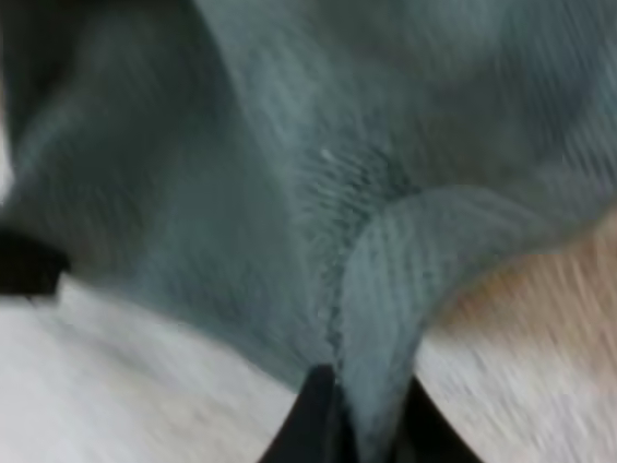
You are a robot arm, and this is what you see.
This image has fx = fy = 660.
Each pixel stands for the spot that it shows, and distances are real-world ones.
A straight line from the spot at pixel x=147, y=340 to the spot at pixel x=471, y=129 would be 20.4 cm long.
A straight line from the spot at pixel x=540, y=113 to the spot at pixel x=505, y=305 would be 7.7 cm long.
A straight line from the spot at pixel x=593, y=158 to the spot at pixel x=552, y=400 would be 8.8 cm long.
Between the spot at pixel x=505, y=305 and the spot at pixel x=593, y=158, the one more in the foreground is the spot at pixel x=593, y=158.
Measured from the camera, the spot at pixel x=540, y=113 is 13.3 cm away.
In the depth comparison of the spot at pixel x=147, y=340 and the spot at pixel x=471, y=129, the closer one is the spot at pixel x=471, y=129.
